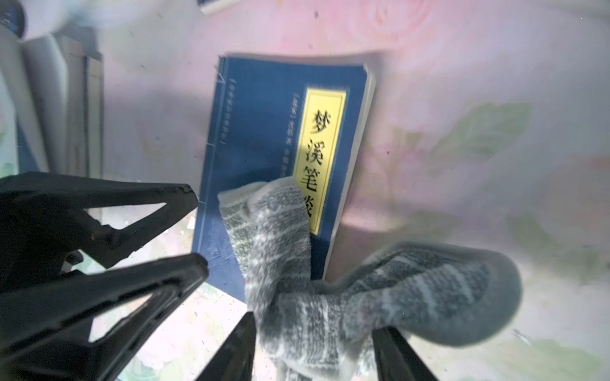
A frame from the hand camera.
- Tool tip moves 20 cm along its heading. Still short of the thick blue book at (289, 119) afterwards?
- No
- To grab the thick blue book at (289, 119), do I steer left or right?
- For the thick blue book at (289, 119), it's left.
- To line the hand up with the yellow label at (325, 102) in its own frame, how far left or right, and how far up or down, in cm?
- Aligning the claw with the yellow label at (325, 102) in the gripper frame takes 0.8 cm to the right and 7.5 cm up.
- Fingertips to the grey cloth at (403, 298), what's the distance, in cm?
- I estimate 3.8 cm.
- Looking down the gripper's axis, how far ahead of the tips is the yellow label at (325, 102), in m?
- I'd say 0.091 m.
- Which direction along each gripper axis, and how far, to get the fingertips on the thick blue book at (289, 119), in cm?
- It's 1.7 cm to the left, 6.4 cm up and 9.7 cm forward.
